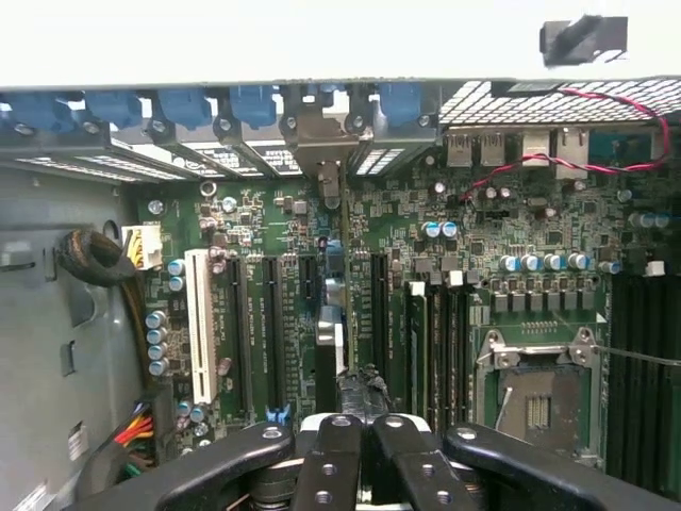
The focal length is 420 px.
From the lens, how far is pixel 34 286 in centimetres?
16.4

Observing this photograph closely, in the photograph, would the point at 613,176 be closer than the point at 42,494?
No

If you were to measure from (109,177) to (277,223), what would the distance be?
87 mm

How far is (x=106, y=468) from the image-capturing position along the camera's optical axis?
18.9 cm

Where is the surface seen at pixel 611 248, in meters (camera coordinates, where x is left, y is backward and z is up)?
(-0.161, -0.246, 0.007)

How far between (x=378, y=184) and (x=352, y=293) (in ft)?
0.210

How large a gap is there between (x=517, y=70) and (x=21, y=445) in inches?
8.01

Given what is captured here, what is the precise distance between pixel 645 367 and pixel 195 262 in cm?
27.3

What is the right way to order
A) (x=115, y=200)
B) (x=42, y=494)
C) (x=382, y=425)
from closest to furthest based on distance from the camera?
(x=382, y=425) < (x=42, y=494) < (x=115, y=200)

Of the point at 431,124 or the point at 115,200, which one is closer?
the point at 431,124

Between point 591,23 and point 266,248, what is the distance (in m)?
0.188

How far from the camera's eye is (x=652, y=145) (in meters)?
0.218

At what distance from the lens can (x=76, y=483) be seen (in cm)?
18.4

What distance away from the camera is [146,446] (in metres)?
0.223

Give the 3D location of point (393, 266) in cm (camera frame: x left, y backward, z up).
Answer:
(-3.1, -24.3, -0.4)

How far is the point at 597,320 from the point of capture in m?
0.250

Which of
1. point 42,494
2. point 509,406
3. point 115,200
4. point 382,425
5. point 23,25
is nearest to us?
point 23,25

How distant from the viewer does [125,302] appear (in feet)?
0.768

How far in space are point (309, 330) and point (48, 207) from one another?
142mm

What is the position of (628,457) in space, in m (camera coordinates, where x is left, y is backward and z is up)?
(-0.178, -0.255, -0.121)

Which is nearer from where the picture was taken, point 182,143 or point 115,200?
point 182,143

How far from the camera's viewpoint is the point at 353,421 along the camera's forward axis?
11.3 centimetres

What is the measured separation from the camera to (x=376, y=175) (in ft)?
0.752
